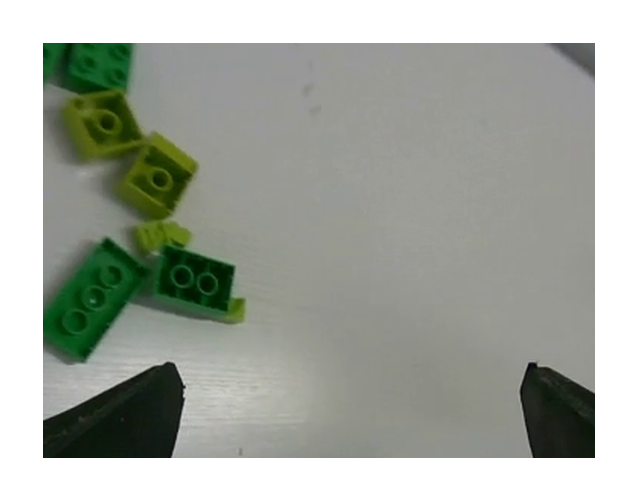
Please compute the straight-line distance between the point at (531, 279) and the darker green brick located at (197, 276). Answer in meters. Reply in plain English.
The estimated distance from the darker green brick located at (197, 276) to the point at (531, 279) is 0.387 m.
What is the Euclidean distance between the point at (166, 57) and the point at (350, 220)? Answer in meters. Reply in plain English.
The segment joining the point at (166, 57) and the point at (350, 220) has a length of 0.171 m.
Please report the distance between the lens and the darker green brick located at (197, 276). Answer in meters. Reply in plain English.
In camera coordinates, the darker green brick located at (197, 276) has a depth of 0.360 m.
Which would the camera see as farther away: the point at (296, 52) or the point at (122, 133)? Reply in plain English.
Ranking the point at (296, 52) and the point at (122, 133) by depth, the farther comes out as the point at (296, 52).
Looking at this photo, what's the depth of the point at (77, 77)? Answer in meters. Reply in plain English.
The camera is separated from the point at (77, 77) by 0.348 m.
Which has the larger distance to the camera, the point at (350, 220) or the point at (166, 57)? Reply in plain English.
Of the point at (350, 220) and the point at (166, 57), the more remote from the camera is the point at (350, 220).
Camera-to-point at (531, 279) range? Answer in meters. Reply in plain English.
The estimated depth of the point at (531, 279) from the camera is 0.610 m.
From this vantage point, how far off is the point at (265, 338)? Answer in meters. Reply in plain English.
From where the picture was taken, the point at (265, 338) is about 0.399 m away.
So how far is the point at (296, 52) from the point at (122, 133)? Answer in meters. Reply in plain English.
A straight line from the point at (296, 52) to the point at (122, 133) would be 0.173 m long.
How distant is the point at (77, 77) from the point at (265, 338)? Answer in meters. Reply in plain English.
The distance from the point at (265, 338) to the point at (77, 77) is 0.188 m.
